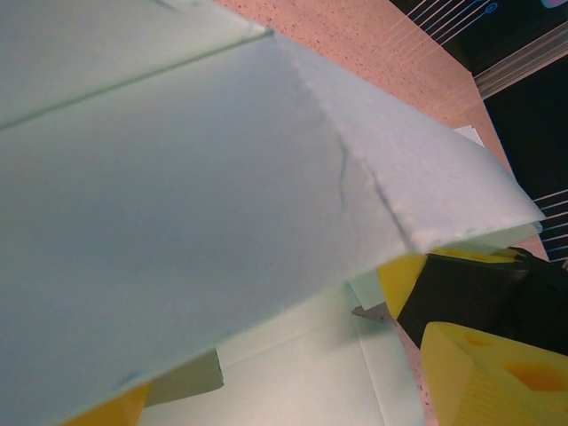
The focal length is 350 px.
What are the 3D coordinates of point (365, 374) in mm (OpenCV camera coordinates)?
(46, 92, 196)

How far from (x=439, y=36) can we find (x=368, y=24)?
248 mm

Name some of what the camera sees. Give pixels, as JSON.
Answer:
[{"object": "blurred box panel", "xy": [196, 196]}]

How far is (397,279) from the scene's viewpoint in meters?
0.17

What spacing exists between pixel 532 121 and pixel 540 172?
100mm

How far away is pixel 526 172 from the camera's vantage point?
2.109ft

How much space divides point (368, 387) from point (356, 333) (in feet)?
0.10

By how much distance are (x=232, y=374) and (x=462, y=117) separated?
52.4 cm

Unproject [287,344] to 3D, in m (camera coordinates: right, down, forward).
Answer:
(0.002, 0.065, 0.168)

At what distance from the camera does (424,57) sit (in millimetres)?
506

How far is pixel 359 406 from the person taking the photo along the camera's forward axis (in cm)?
18.4

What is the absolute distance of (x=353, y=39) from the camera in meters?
0.36

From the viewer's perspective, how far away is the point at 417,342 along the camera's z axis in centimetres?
15.7

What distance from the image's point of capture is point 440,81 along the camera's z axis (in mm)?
518

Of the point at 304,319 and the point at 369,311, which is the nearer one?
the point at 304,319

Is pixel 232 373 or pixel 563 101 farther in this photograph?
pixel 563 101

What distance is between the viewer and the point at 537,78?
0.64 metres

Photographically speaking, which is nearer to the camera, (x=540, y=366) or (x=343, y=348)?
(x=540, y=366)
